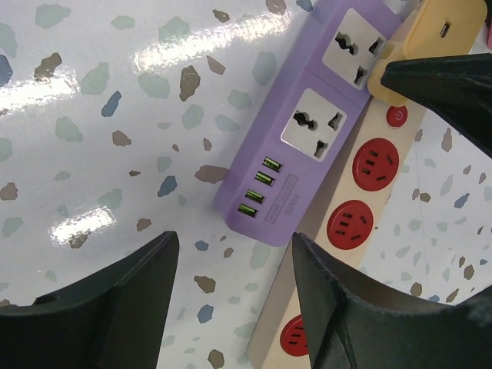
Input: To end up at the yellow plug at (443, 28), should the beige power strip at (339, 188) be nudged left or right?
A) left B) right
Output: B)
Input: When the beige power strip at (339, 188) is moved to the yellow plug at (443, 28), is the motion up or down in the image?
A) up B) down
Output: A)
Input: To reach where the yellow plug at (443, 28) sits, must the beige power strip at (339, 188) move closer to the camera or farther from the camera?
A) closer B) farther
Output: A)
